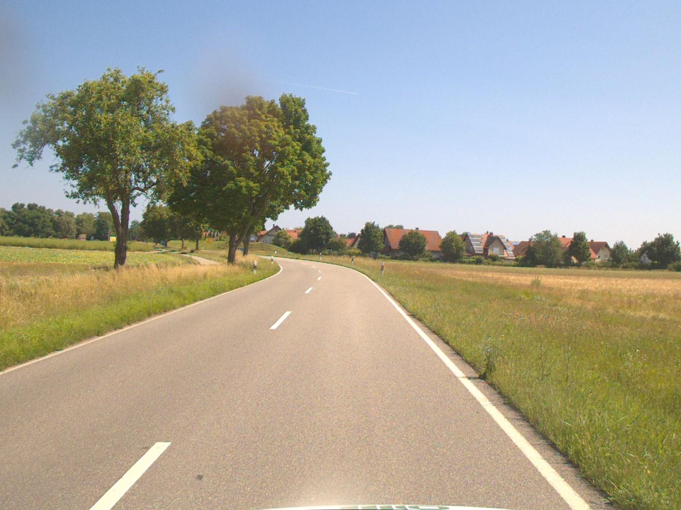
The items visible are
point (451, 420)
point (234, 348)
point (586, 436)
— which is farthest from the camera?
point (234, 348)

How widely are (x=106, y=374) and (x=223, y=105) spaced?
43473 mm

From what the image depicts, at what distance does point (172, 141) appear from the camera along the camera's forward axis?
83.6 feet

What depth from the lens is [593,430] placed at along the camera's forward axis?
16.8ft

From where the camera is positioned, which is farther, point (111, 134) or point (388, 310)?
point (111, 134)

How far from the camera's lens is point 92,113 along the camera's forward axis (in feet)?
78.6

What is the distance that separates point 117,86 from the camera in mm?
25801

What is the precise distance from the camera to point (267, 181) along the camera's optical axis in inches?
1843

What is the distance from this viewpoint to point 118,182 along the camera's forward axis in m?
26.6

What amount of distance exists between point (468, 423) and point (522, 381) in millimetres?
1063

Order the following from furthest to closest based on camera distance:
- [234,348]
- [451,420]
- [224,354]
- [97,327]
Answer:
[97,327] > [234,348] > [224,354] > [451,420]

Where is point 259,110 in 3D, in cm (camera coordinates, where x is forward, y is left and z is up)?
(4791, 563, 957)

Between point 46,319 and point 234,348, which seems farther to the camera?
point 46,319

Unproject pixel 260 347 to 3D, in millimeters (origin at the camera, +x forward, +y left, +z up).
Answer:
(10974, 1274, -1409)

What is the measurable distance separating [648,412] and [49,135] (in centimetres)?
2298

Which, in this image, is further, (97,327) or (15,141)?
(15,141)

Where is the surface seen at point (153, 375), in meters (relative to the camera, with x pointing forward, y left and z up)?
(8.63, 2.33, -1.43)

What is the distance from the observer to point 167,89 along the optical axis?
26543 mm

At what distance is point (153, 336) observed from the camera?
40.7 ft

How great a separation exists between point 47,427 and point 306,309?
12.2 meters

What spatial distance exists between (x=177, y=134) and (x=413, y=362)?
59.4ft

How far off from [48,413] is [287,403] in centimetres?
226

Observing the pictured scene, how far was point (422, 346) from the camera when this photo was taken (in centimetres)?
1129
